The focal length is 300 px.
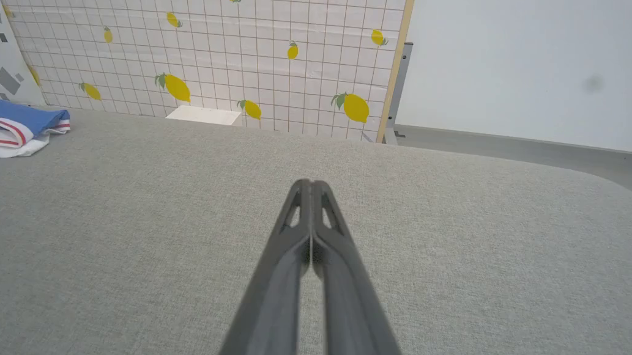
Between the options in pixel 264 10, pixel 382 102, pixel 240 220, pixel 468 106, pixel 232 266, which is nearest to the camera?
pixel 232 266

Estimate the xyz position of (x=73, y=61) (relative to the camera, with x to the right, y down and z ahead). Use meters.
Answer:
(-0.783, -0.375, 0.895)

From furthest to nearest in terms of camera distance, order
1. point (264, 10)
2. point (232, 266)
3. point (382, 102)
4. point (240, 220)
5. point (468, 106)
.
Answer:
1. point (468, 106)
2. point (382, 102)
3. point (264, 10)
4. point (240, 220)
5. point (232, 266)

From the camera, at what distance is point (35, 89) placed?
0.975m

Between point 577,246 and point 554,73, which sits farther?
point 554,73

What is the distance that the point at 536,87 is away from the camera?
3.110ft

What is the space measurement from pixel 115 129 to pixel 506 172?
544 millimetres

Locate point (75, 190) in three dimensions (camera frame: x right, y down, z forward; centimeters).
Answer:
(-25.6, 1.4, 30.4)

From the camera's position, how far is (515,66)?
91.9cm

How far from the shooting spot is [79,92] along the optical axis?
96.4 cm

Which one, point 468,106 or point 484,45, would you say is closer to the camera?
point 484,45

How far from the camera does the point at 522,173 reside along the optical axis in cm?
41.6

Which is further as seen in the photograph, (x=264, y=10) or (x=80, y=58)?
(x=80, y=58)

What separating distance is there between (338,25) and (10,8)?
100.8 cm

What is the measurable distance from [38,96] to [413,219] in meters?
1.333

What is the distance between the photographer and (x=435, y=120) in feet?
3.467

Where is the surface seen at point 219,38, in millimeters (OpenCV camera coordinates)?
(-267, -385, 802)

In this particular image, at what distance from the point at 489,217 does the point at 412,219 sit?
0.290 feet

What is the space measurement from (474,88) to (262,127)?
686mm

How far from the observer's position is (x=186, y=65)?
859mm

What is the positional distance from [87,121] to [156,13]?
0.517 m

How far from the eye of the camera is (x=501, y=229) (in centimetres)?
32.1

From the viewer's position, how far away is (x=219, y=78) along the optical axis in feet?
2.865
